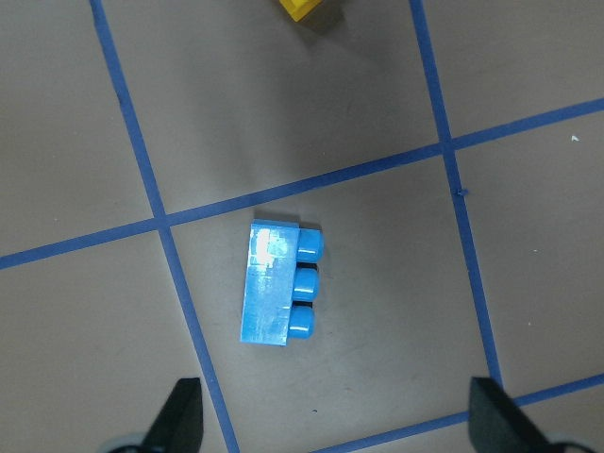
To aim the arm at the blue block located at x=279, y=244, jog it 3.3cm left and 2.5cm up.
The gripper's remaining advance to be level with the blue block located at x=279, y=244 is 17.5cm.
